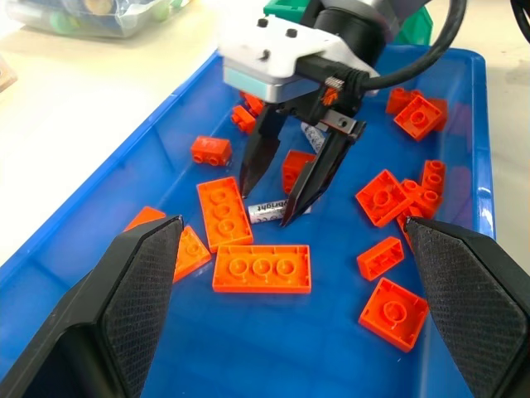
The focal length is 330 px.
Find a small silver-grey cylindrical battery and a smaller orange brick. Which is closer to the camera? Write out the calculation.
Small silver-grey cylindrical battery: pixel (266, 211), depth ≈ 23.5 cm
Smaller orange brick: pixel (387, 253), depth ≈ 20.8 cm
Depths: 20.8 < 23.5
Closer: smaller orange brick
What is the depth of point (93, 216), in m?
0.20
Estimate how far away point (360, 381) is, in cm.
17.2
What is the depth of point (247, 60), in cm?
15.6
